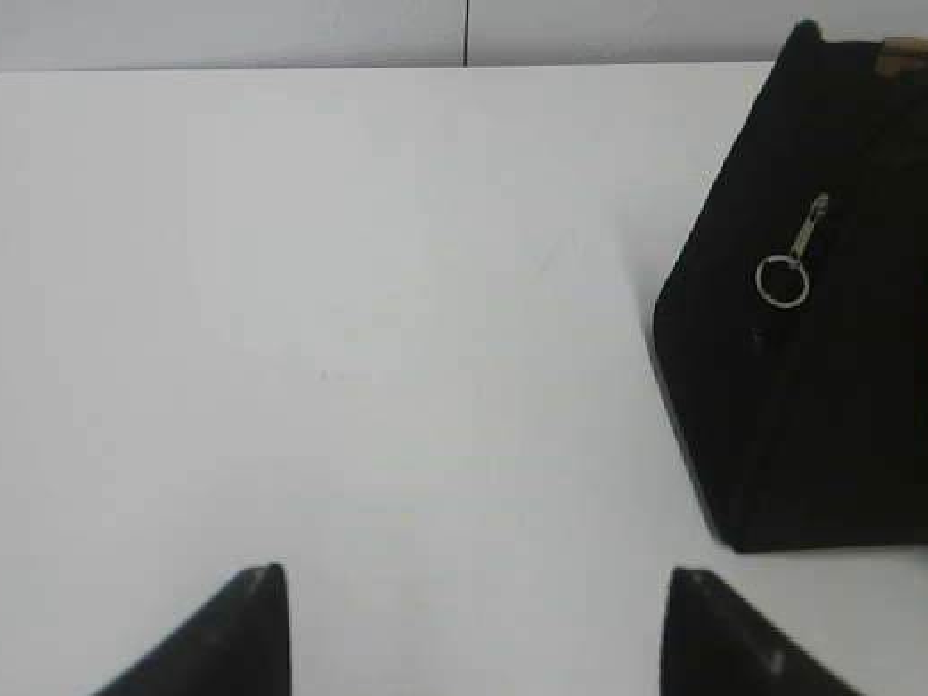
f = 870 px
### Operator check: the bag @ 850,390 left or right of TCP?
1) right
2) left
1

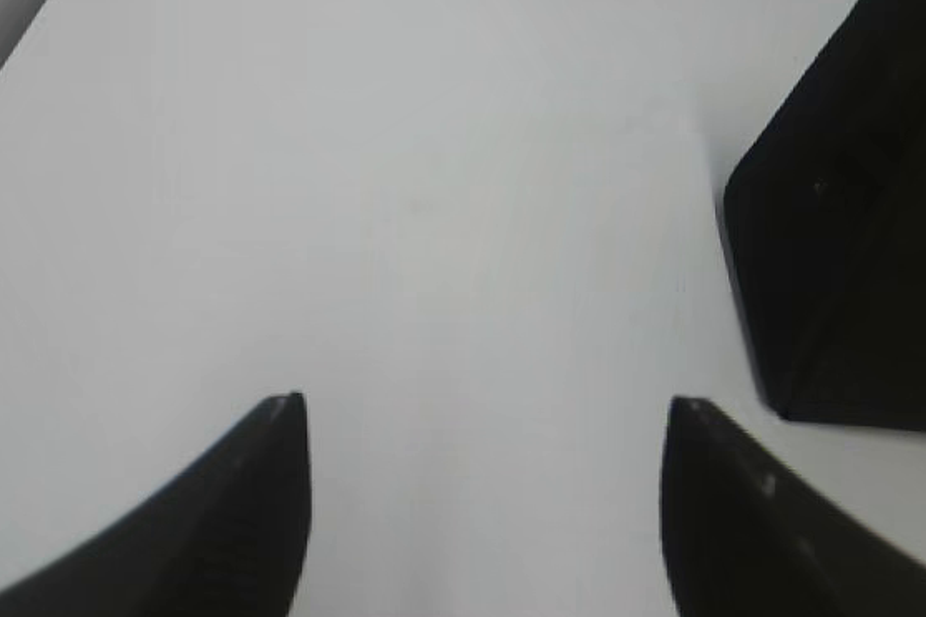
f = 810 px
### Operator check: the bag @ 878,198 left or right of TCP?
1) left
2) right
2

